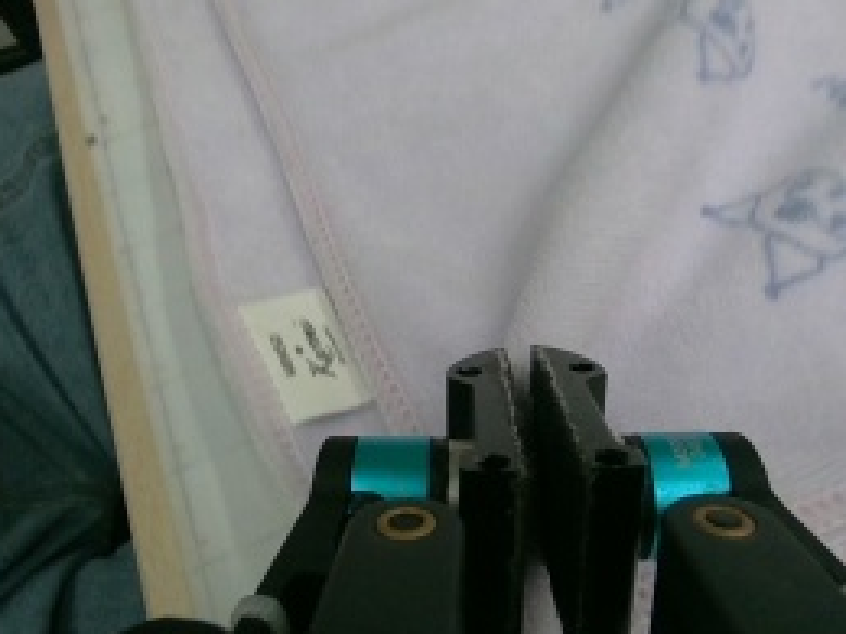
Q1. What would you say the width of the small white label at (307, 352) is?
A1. 1.6 cm.

